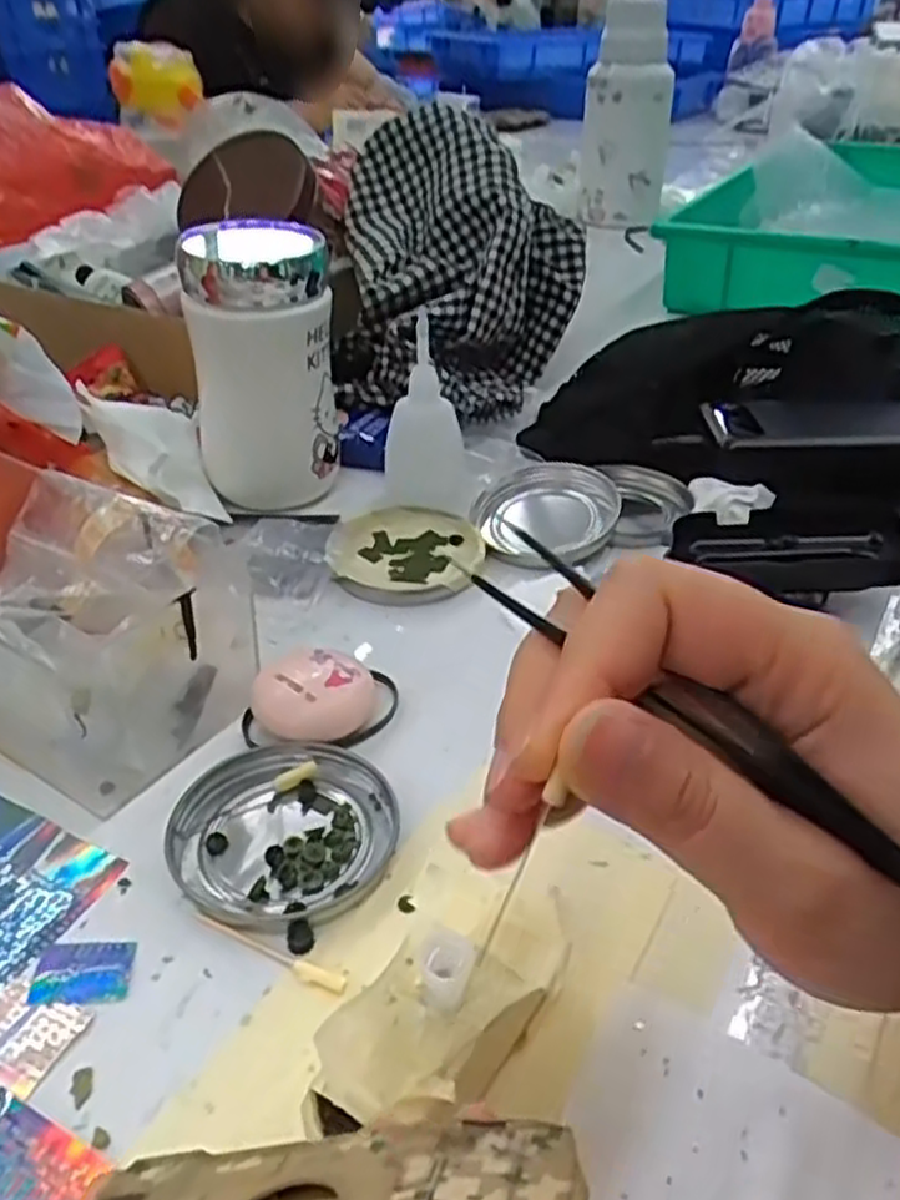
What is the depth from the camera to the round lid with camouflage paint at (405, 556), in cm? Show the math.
Edges: (325, 556), (486, 556)
Real span across the view ≈ 8.3 cm
Span in pixels = 486 − 325 = 161 px
Focal length ≈ 920 px
Depth = focal length × real span ÷ span in pixels = 920 × 8.3 ÷ 161 = 47.4 cm
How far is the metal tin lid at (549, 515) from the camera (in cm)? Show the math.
Edges: (474, 513), (620, 513)
Real span across the view ≈ 7.9 cm
Span in pixels = 620 − 474 = 146 px
Depth = focal length × real span ÷ span in pixels = 920 × 7.9 ÷ 146 = 49.8 cm
